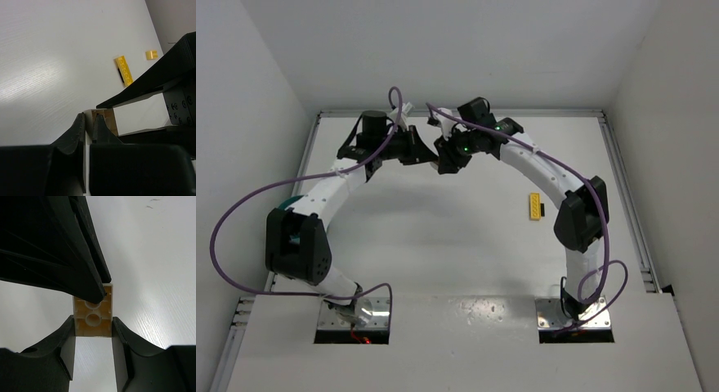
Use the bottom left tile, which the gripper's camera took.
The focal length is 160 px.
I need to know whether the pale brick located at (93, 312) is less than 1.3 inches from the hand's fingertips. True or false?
True
